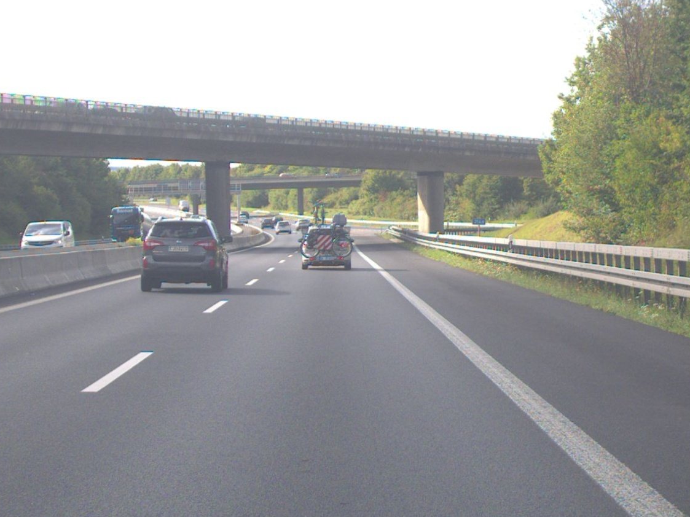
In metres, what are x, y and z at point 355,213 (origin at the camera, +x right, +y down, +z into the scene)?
(0.38, -1.57, 74.38)

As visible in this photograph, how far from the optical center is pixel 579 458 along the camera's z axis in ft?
46.2

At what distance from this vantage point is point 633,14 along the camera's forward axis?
73.0 meters

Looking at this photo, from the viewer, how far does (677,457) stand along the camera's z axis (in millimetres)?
14053

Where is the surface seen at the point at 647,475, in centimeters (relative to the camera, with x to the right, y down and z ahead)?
(188, 134, 1310)

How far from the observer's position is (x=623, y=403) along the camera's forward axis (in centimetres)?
1838

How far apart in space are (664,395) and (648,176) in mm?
46400

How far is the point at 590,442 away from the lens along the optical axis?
15.1 m

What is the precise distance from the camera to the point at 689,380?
831 inches

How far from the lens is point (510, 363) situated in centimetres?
2358

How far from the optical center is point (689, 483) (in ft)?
41.7

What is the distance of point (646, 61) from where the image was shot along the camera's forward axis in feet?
236

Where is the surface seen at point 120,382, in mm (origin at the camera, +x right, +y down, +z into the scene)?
(-2185, 1195, 20510)

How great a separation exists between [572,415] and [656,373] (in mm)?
5258

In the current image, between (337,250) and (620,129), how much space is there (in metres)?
10.6
